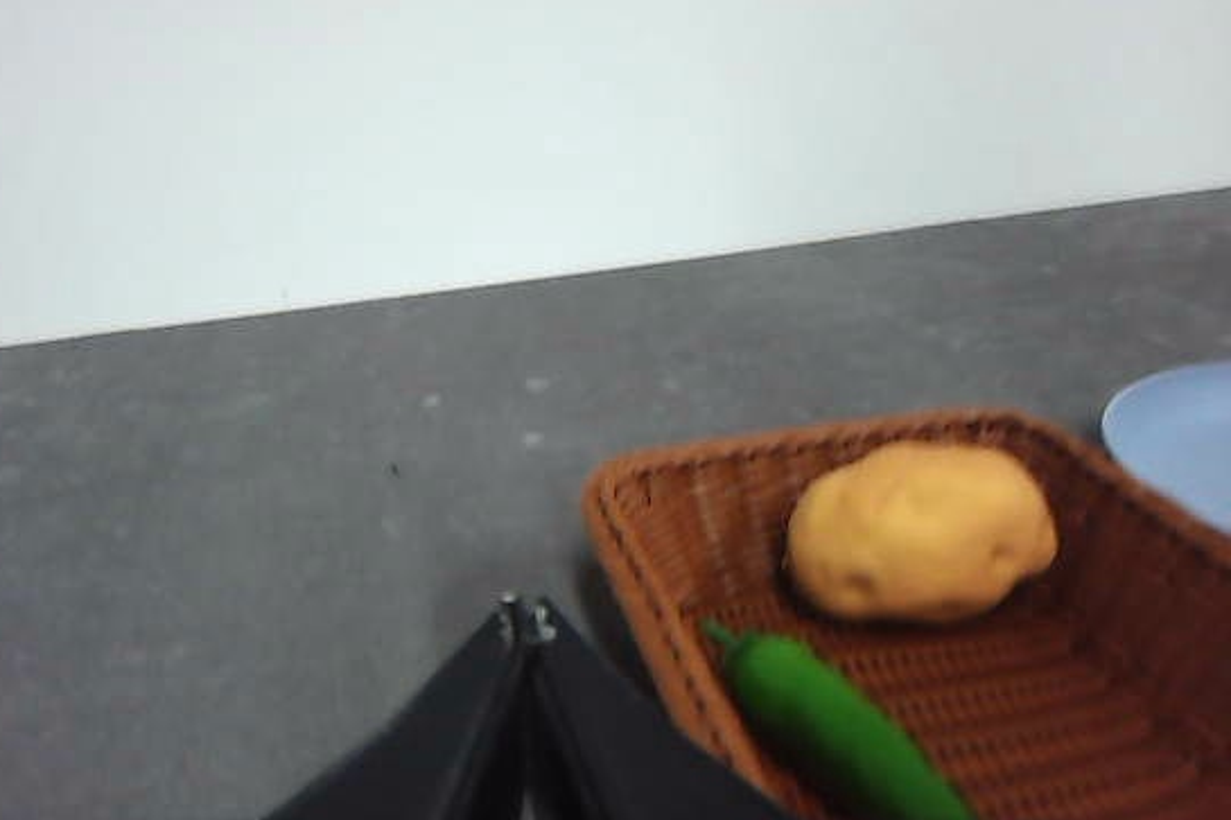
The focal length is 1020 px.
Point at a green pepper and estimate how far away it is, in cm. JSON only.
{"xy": [839, 726], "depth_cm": 29.9}
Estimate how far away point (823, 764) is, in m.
0.300
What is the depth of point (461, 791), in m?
0.084
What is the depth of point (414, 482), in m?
0.535
